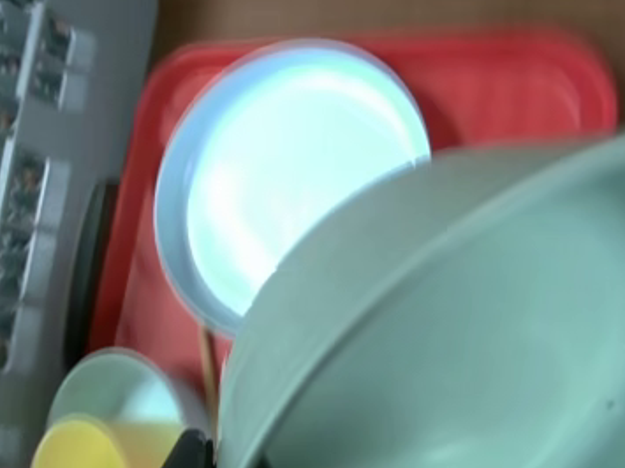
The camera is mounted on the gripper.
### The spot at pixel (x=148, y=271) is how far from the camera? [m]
~0.401 m

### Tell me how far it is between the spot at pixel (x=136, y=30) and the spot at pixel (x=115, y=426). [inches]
~11.5 in

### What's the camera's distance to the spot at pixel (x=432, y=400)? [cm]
~14.7 cm

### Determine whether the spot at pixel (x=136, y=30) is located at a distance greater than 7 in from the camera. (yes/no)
Yes

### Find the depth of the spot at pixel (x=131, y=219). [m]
~0.411 m

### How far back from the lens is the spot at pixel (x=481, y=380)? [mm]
~148 mm

